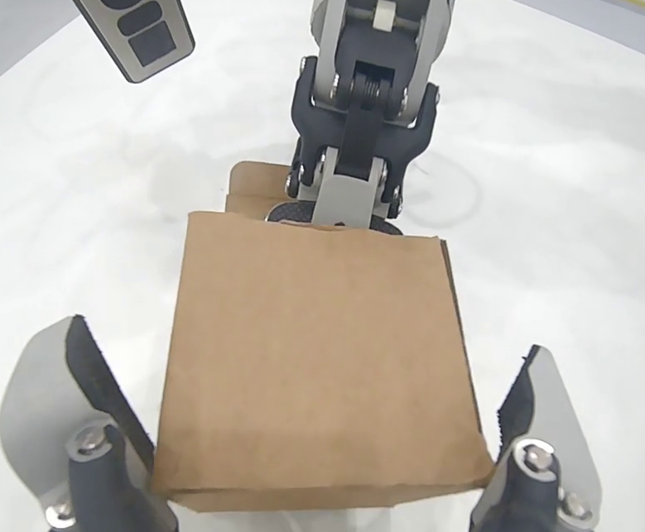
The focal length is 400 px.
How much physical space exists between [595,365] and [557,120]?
23.5cm

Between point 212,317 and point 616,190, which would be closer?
point 212,317

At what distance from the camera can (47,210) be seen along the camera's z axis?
0.218 m

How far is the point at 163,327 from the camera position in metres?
0.187

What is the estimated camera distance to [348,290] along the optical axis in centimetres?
11.3

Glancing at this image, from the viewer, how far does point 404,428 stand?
92 millimetres

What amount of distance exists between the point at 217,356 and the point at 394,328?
1.88 inches

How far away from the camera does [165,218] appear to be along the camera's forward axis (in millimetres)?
227

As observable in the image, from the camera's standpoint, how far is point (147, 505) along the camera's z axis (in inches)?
2.64

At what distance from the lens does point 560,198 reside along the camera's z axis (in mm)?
293

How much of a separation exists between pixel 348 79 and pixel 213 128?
0.577 ft

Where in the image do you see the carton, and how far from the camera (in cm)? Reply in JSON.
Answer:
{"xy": [313, 432], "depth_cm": 9.0}

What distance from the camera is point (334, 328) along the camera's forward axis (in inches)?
4.14

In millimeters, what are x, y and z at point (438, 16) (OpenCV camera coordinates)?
(37, -80, 138)

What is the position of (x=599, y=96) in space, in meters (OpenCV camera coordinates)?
(0.268, -0.164, 0.396)

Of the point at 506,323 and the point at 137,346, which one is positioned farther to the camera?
the point at 506,323

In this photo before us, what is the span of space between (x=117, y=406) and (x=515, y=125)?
0.356m

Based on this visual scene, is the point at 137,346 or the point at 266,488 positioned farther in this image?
the point at 137,346
